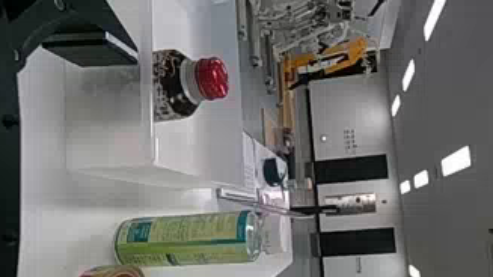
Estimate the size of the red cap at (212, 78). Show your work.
Physical span ≈ 3.5 cm
Edges: (209, 59), (215, 98)
Span in the image = √((215 − 209)² + (98 − 59)²) = 39 px
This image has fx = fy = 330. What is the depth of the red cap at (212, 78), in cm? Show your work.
Depth = focal length × physical span / span in the image = 330 × 3.5 / 39 = 29.6 cm
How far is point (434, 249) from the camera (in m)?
5.430
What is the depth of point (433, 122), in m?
5.054
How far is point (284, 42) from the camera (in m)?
4.749
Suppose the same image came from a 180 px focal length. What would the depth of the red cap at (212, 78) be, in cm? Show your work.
Depth = focal length × physical span / span in the image = 180 × 3.5 / 39 = 16.2 cm
